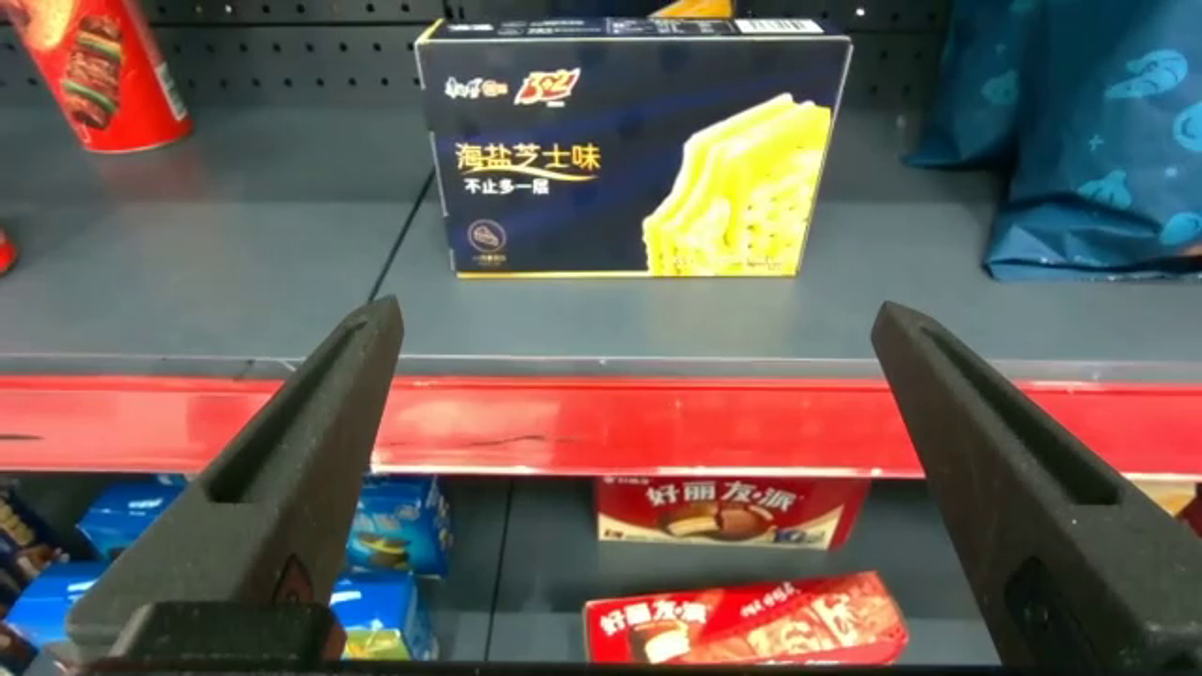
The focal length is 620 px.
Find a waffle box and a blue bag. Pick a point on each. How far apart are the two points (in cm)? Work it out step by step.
Waffle box: at (631, 130), depth ~ 31.3 cm
Blue bag: at (1099, 218), depth ~ 34.0 cm
Difference across the image ~ 26.5 cm
Depth difference = 34.0 - 31.3 = 2.7 cm
Distance = sqrt(difference across the image**2 + depth difference**2) = sqrt(26.5**2 + 2.7**2) = 26.6 cm
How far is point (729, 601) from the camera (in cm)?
60.4
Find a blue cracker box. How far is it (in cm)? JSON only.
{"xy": [378, 609], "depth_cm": 58.4}
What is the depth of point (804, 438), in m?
0.30
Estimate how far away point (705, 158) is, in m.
0.32
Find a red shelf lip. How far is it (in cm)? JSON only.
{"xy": [85, 423], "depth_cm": 30.6}
